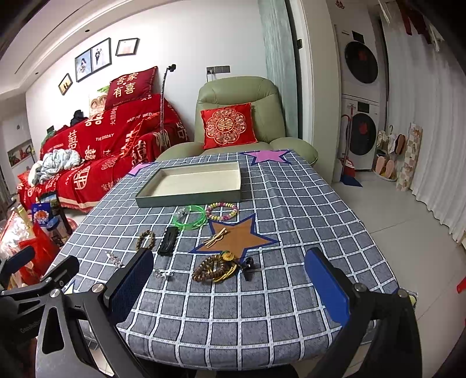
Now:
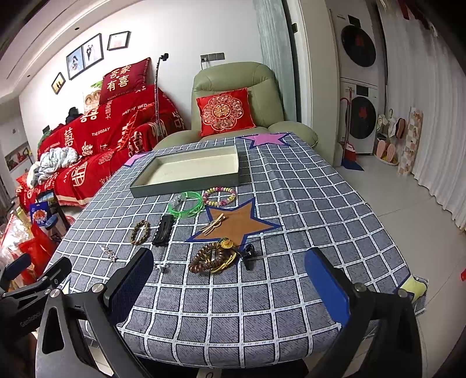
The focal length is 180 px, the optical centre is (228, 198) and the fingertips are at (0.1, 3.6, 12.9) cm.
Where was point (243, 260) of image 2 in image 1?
[243, 271]
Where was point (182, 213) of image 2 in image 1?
[186, 226]
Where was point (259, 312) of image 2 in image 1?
[256, 318]
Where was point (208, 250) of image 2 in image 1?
[211, 262]
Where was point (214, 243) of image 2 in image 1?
[216, 255]
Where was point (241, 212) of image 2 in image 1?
[241, 227]
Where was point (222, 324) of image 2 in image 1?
[222, 328]
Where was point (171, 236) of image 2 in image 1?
[176, 247]
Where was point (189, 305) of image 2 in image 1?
[192, 310]
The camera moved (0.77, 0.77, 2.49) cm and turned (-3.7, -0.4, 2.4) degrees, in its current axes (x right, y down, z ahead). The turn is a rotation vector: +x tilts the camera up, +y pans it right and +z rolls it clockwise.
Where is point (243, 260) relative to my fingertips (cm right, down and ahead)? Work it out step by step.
Same point in image 1: (243, 271)
Lens distortion: small
Without the rotation = (243, 271) rotated by (3.7, 0.4, -2.4) degrees = (247, 257)
Disparity in x = 247 - 243 = 4 px, too small to triangulate
Estimated depth ≈ 25.6 cm
Right of the camera ≈ 2.3 cm
Down from the camera ≈ 9.2 cm
Offset = (right, down, depth) - fingertips = (2.3, 9.2, 25.6) - (0.1, 3.6, 12.9) = (2.2, 5.6, 12.7) cm
Between the fingers? no
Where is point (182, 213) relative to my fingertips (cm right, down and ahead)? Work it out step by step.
Same point in image 1: (186, 226)
Lens distortion: small
Without the rotation = (186, 226) rotated by (3.7, 0.4, -2.4) degrees = (189, 216)
Disparity in x = 189 - 182 = 7 px, too small to triangulate
Estimated depth ≈ 36.1 cm
Right of the camera ≈ -9.5 cm
Down from the camera ≈ 3.1 cm
Offset = (right, down, depth) - fingertips = (-9.5, 3.1, 36.1) - (0.1, 3.6, 12.9) = (-9.6, -0.5, 23.2) cm
Between the fingers? no
